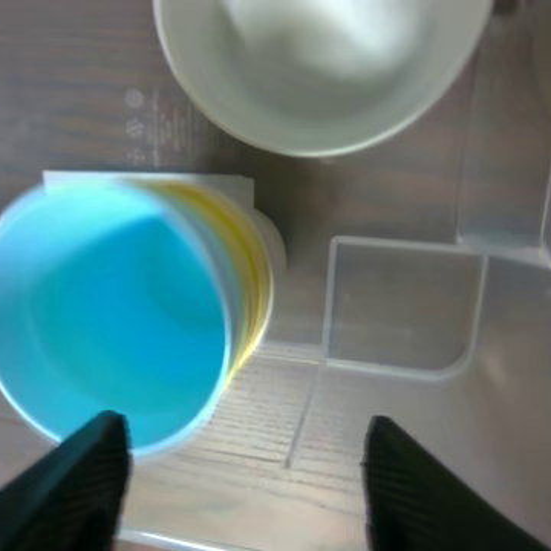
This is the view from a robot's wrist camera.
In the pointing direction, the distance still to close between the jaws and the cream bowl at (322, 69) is 0.179 m.
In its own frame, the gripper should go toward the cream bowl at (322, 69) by 0.037 m right and 0.062 m up.
